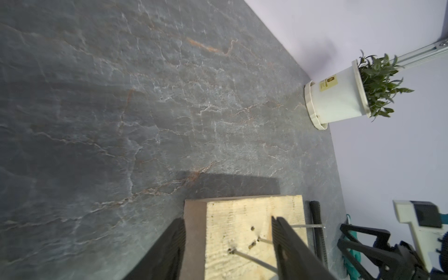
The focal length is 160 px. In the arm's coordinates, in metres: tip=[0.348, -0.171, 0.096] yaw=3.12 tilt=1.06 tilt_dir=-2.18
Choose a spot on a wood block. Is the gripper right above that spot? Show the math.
Wood block: pixel (220, 220)
Where the gripper would land: (167, 217)
Offset right in the picture: about 0.031 m
Offset up in the picture: about -0.002 m
Picture right, in the arm's axes = (cos(yaw), sin(yaw)) = (cos(3.12), sin(3.12)) = (-1.000, 0.022)
Picture up, in the arm's axes = (-sin(yaw), cos(yaw)) = (-0.022, -1.000)
Move = offset right * picture right + offset up * picture up = 0.031 * (-1.000, 0.022) + (-0.002) * (-0.022, -1.000) = (-0.031, 0.003) m
New position = tip + move = (0.348, -0.171) + (-0.031, 0.003) = (0.317, -0.168) m
Length of the move = sqrt((-0.031)^2 + 0.003^2) = 0.031 m
Lined up (within 0.02 m)? 0.031 >= 0.02, so no
